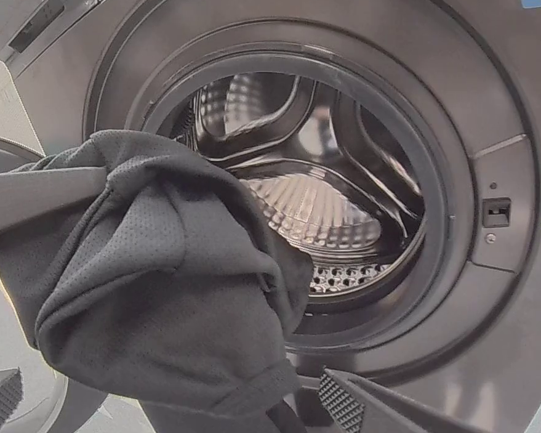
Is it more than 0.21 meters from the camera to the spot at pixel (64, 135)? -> Yes.
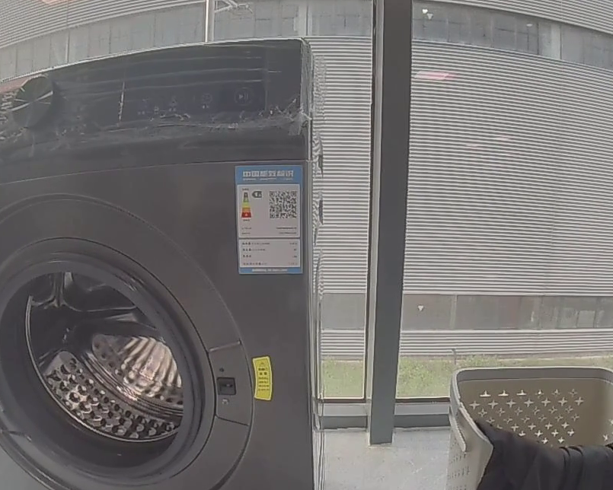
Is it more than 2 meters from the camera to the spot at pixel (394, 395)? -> No.
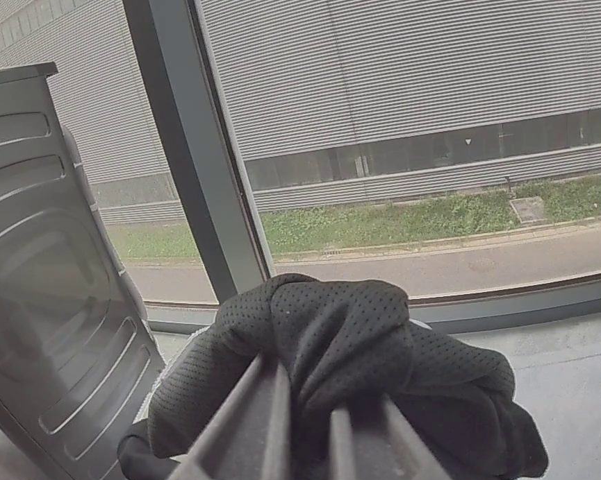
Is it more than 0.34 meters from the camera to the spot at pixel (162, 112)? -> Yes.
